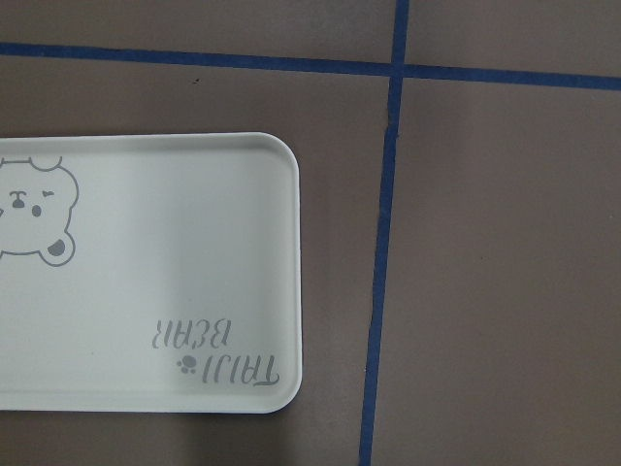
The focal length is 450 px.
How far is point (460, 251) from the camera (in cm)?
35.9
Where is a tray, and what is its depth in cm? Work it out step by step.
Position in the image: (149, 257)
Endpoints: (150, 135), (150, 411)
Span in pixels = 411 - 135 = 276 px
Real span ~ 22.4 cm
Distance = focal length * real span / span in pixels = 450 * 22.4 / 276 = 36.5 cm
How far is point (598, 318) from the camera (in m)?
0.357
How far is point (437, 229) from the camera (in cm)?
35.9
